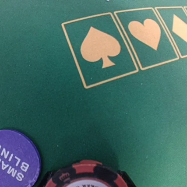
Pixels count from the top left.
What is the two-direction offset between the gripper axis and the purple SMALL BLIND button near (10, 159)? Answer: 51 millimeters to the left and 14 millimeters up
Give me the range from the camera to the purple SMALL BLIND button near (10, 159). Answer: 88 millimeters
Say whether the red-and-black striped poker chip near (86, 186) is less than 20 millimeters from the pincer tips. (yes/no) Answer: No
